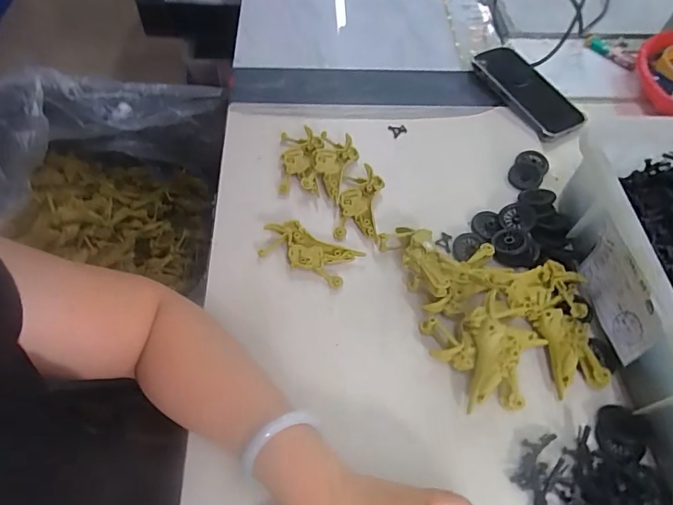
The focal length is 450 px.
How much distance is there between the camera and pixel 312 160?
52.8 cm

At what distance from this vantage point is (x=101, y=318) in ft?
1.012

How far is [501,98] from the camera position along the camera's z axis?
62.4 cm

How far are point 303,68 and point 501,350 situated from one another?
0.454 meters

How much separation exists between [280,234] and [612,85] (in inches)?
20.36

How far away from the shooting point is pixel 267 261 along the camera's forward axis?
1.539ft

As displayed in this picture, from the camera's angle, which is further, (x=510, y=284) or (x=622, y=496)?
(x=510, y=284)

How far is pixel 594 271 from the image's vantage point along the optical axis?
453 millimetres

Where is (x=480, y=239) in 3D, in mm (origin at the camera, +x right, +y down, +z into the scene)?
(151, -14, 491)

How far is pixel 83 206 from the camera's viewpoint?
71.2 cm

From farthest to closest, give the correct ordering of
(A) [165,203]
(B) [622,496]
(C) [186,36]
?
1. (C) [186,36]
2. (A) [165,203]
3. (B) [622,496]

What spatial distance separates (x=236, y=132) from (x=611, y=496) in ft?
1.704

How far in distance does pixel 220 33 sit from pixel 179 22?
0.397 feet

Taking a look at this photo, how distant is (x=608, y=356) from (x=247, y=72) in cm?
54.3

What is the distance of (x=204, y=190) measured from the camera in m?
0.925

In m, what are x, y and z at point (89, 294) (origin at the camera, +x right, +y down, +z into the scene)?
(-0.170, 0.029, 0.302)

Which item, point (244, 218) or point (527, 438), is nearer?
point (527, 438)

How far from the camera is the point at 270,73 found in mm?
626

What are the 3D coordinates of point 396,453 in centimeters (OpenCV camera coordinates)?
(4.9, 16.5, 37.7)

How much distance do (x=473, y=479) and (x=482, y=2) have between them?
0.703 m

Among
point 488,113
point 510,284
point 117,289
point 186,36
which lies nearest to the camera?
point 117,289

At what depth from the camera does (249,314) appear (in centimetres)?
44.3

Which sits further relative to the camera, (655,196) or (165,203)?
(165,203)
